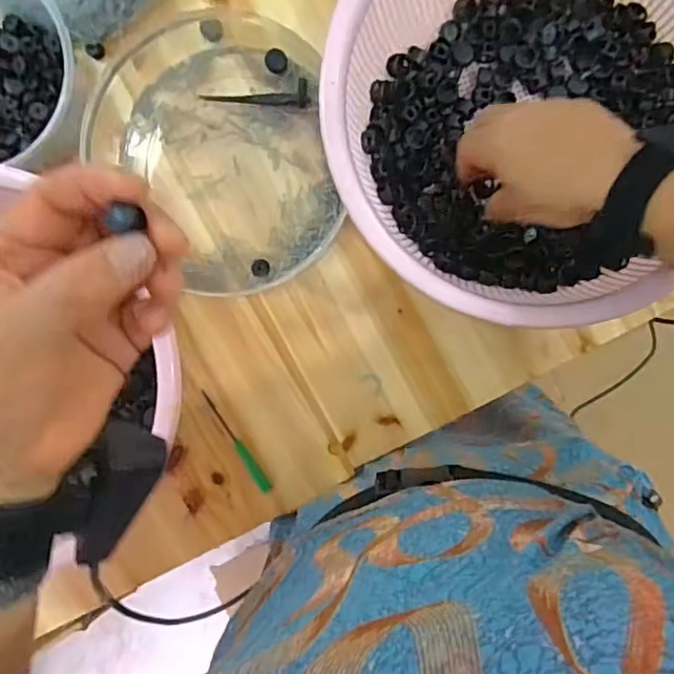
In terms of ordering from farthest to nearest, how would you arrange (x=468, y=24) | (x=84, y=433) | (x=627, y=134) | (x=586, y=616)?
(x=468, y=24), (x=627, y=134), (x=84, y=433), (x=586, y=616)

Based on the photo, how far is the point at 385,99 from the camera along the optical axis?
474mm

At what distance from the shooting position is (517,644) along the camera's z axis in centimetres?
18.3

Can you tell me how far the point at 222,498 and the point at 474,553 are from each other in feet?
1.001

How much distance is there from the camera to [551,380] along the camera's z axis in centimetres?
129.3

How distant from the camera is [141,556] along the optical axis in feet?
1.786

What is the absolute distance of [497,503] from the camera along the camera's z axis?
32.7 cm

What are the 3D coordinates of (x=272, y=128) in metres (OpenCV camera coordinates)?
(-0.049, -0.162, 0.504)

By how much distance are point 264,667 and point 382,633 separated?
0.137 ft

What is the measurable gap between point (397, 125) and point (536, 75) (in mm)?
110

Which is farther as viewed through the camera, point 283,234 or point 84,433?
point 283,234

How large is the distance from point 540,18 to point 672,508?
144.3 cm

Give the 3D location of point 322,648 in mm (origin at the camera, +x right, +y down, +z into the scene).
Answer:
(-5, 108, 211)

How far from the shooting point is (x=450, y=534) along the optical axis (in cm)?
29.1

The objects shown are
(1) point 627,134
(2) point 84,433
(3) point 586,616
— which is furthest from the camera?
(1) point 627,134

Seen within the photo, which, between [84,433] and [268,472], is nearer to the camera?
[84,433]

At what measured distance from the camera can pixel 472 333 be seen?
0.494 metres

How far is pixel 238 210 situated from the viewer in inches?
20.17

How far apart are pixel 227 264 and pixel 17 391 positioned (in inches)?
11.64

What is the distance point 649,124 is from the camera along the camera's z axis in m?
0.456

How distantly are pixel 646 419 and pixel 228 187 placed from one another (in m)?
1.394

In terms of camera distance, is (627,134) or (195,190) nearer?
(627,134)

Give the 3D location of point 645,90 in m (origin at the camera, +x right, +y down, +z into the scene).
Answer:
(0.224, -0.178, 0.454)
